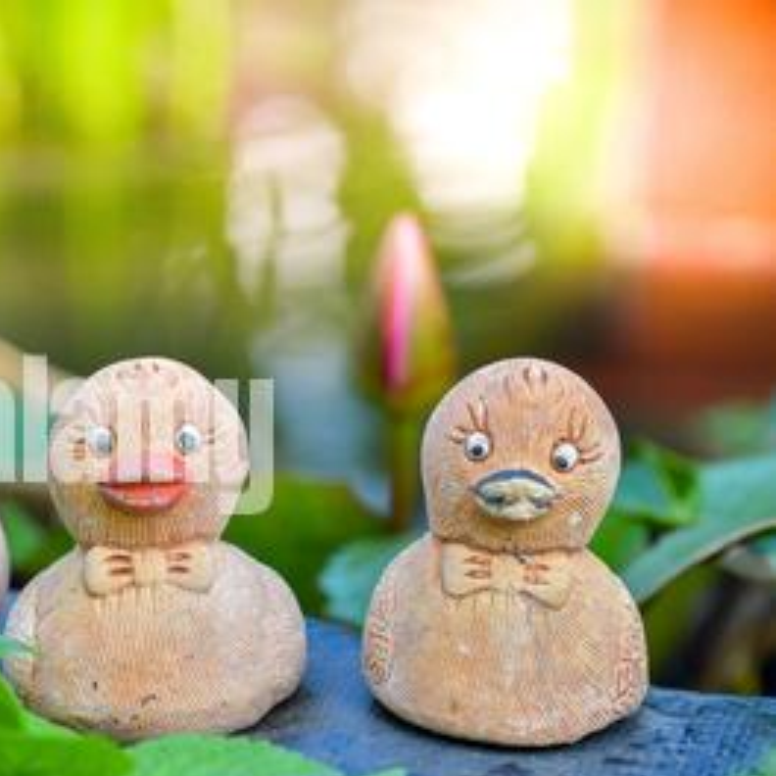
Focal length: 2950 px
[request] The clay duck figurine at pixel (509,571) is how far from the duck figurine's head at pixel (521,460)? Round it.
[reply] Approximately 4 centimeters.
[request] Planning a pinch grasp: is the duck figurine's head at pixel (521,460) narrower than the 3 centimeters finger gap?
[reply] No.
[request] Determine the physical width of the clay duck figurine at pixel (509,571). Round it.
[reply] Approximately 8 centimeters.
[request] From end to end, how long is the duck figurine's bow tie at pixel (507,574)? Round it.
[reply] Approximately 4 centimeters.
[request] Estimate depth: the clay duck figurine at pixel (509,571). Round it.
[reply] Approximately 96 centimeters.
